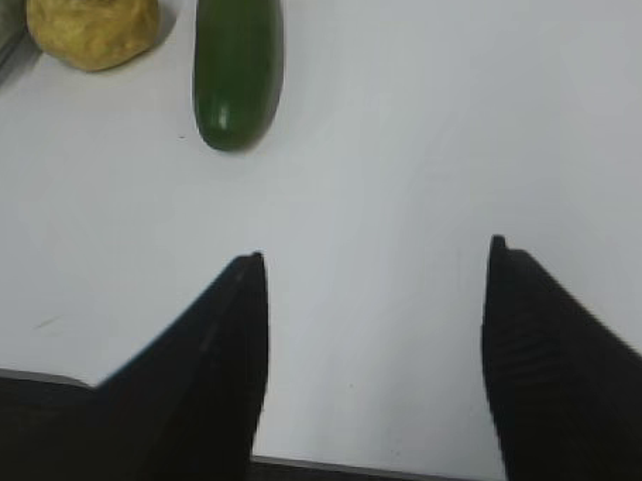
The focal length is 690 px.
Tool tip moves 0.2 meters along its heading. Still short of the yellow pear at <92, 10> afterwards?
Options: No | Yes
Yes
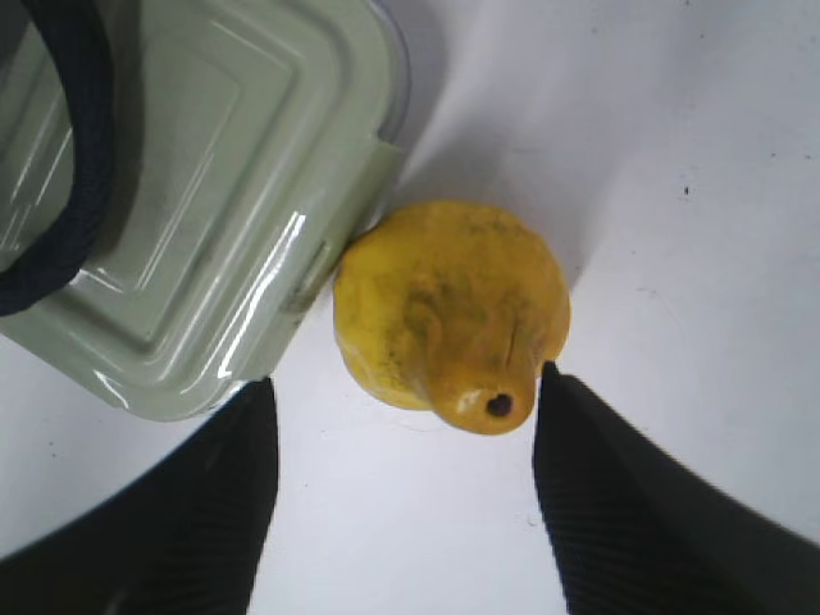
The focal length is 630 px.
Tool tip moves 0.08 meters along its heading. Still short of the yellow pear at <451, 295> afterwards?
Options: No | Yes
No
